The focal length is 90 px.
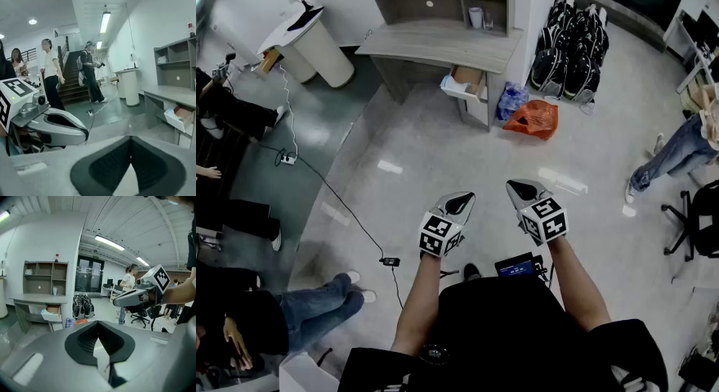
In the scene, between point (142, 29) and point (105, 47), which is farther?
point (105, 47)

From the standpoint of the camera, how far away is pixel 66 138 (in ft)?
0.54

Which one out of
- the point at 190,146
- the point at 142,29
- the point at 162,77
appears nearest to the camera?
the point at 190,146

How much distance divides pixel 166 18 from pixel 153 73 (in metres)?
0.98

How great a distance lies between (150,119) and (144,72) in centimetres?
105.2

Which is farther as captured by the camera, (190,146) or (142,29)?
(142,29)

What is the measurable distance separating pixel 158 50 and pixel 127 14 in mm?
1738

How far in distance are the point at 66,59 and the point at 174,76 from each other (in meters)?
5.55

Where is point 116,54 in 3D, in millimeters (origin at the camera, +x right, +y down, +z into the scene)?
(667, -1714, 3495)

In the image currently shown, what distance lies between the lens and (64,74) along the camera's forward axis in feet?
14.95

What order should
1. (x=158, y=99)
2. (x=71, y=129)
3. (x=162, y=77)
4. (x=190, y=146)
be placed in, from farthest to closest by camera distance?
(x=162, y=77) → (x=158, y=99) → (x=190, y=146) → (x=71, y=129)

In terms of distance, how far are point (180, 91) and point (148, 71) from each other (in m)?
1.02

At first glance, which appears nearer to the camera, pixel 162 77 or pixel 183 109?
pixel 183 109

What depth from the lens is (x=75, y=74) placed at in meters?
4.35

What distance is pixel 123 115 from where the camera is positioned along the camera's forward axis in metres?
1.60

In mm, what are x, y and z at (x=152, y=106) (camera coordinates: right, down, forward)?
(842, 156, 1322)

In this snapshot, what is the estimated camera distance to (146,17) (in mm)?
1230

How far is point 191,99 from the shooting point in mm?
524

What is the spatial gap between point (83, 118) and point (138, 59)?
1.77 meters

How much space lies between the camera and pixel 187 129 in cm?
56.3

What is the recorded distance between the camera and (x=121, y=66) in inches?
127.15

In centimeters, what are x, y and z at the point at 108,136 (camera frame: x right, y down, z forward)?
(14.6, 62.4, 149.5)

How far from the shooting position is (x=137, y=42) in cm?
180.8
